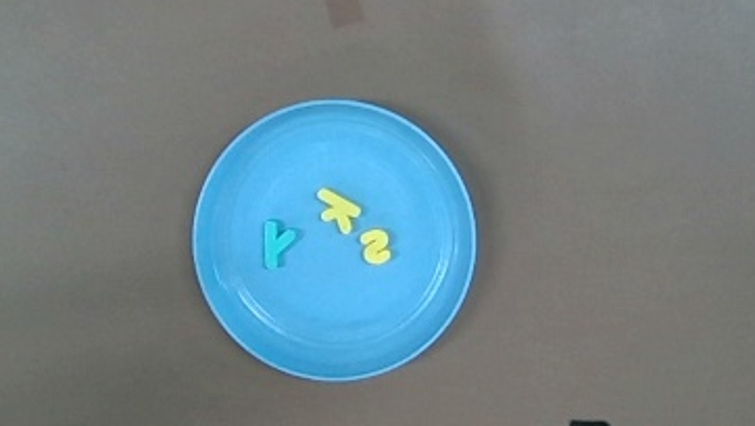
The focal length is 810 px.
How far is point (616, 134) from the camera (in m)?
0.581
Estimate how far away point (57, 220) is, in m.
0.592
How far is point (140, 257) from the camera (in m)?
0.591
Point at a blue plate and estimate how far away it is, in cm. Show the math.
Pixel: (332, 224)
Endpoints: (192, 240), (474, 240)
Apparent size = 474 − 192 = 282 px
True size ≈ 19.8 cm
Distance = focal length × true size / apparent size = 810 × 19.8 / 282 = 56.9 cm
